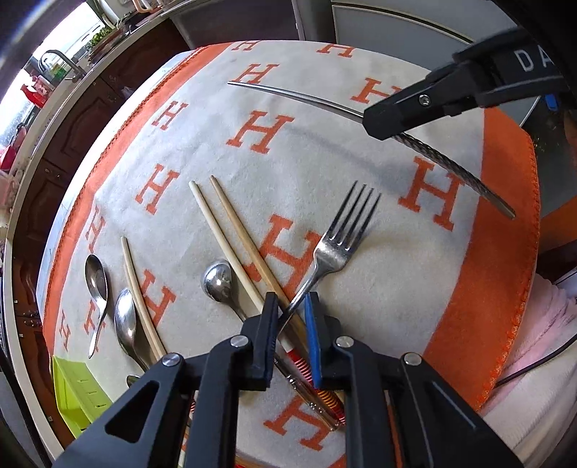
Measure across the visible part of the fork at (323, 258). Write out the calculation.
Real size ≈ 2.0 cm
Edge pixels: (313, 253), (341, 269)
Size in pixels = √((341 − 313)² + (269 − 253)²) = 32 px
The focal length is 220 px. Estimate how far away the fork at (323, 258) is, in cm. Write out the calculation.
Distance from the camera = focal length × real size ÷ size in pixels = 220 × 2.0 ÷ 32 = 13.8 cm
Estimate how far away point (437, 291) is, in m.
0.11
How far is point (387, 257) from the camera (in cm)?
12.5
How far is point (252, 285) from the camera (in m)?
0.14
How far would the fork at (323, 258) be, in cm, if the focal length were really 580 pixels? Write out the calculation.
Distance from the camera = focal length × real size ÷ size in pixels = 580 × 2.0 ÷ 32 = 36.2 cm
